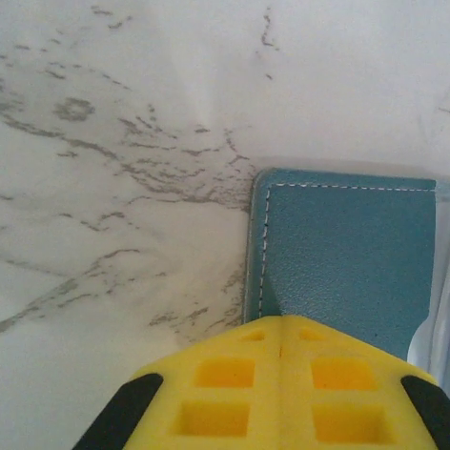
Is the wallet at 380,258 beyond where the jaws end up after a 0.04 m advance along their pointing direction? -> no
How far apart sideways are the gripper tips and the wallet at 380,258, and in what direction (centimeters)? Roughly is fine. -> 3 cm to the right
